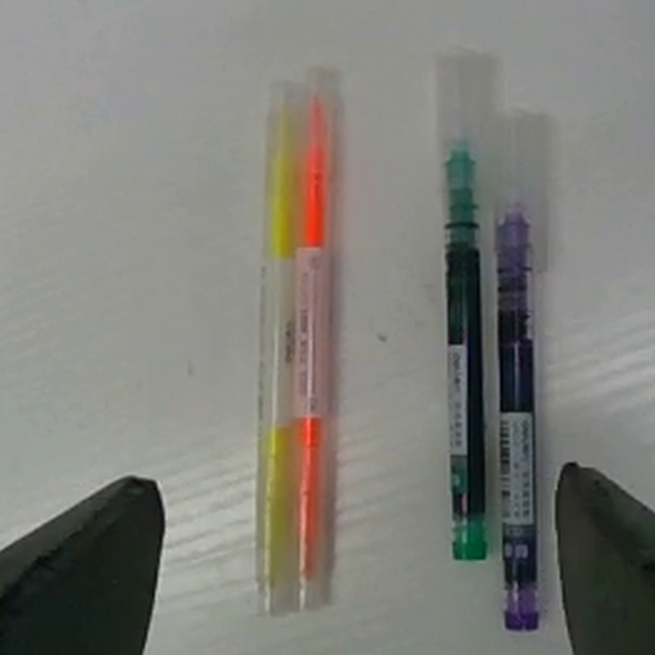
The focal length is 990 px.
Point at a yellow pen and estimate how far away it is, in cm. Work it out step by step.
Pixel: (273, 498)
Edges: (277, 611), (282, 83)
Size in the image = √((282 − 277)² + (611 − 83)²) = 528 px
Actual size ≈ 15.3 cm
Distance from the camera = focal length × actual size / size in the image = 990 × 15.3 / 528 = 28.7 cm
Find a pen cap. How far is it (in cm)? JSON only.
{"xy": [523, 153], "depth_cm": 27.6}
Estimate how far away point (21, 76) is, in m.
0.307
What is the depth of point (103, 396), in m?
0.293
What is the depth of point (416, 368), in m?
0.277
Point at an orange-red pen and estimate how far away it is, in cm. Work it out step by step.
Pixel: (313, 261)
Edges: (311, 606), (317, 73)
Size in the image = √((317 − 311)² + (606 − 73)²) = 533 px
Actual size ≈ 15.3 cm
Distance from the camera = focal length × actual size / size in the image = 990 × 15.3 / 533 = 28.4 cm
